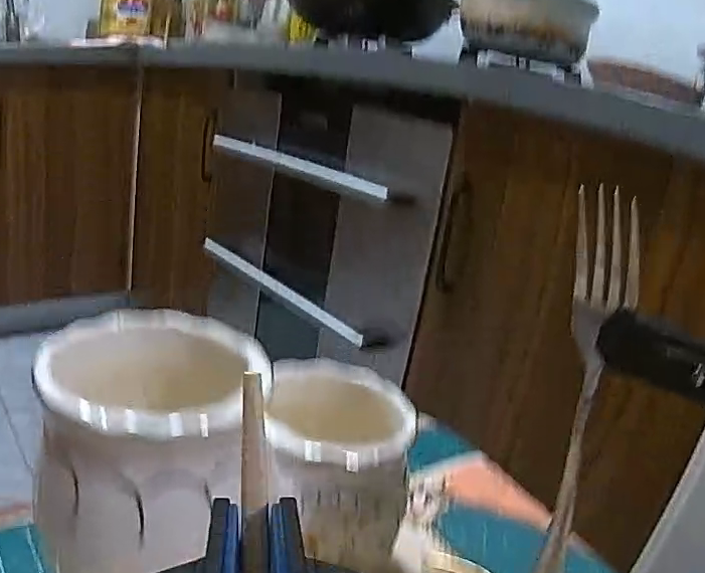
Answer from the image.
> Work out how far the surface at x=241, y=235 is from the camera's viewpoint. Round it. Say it as you would aloud.
forty-six inches
> whats closer to the camera the surface at x=393, y=138 or the surface at x=228, y=25
the surface at x=393, y=138
> Is the surface at x=645, y=43 more in the foreground than the surface at x=14, y=168?
yes
> Of the surface at x=509, y=483 and the surface at x=200, y=142, which one is farther from the camera?
the surface at x=200, y=142
> Based on this photo, what's the distance between the surface at x=509, y=483 and the surface at x=228, y=25? Round it. Say it as you would aloud.
sixty-eight inches
> How distant is the surface at x=200, y=142 from the surface at x=241, y=235? Round it. Say it as you would aloud.
ten inches
